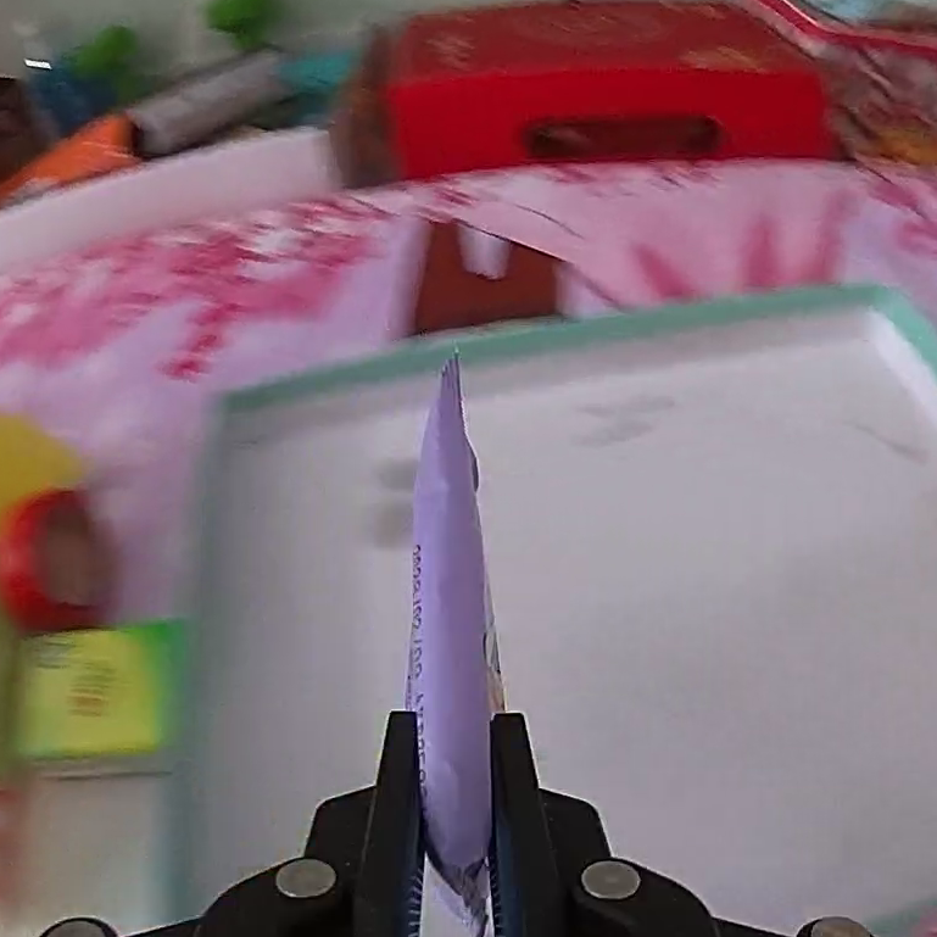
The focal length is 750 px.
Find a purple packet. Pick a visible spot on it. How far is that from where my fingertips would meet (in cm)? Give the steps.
Where the fingertips would meet: at (451, 743), depth ≈ 12.9 cm
Purple packet: at (449, 669), depth ≈ 10.5 cm
Forward = object depth - fingertip depth = 10.5 - 12.9 = -2.4 cm
Right of the fingertips ≈ -0.1 cm
Down from the fingertips ≈ -1.8 cm
Distance = √(forward² + right² + down²) = √((-2.4)² + (-0.1)² + (-1.8)²) = 3.0 cm
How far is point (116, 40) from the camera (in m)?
0.568
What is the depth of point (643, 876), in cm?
7.6
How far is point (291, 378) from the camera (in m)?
0.287
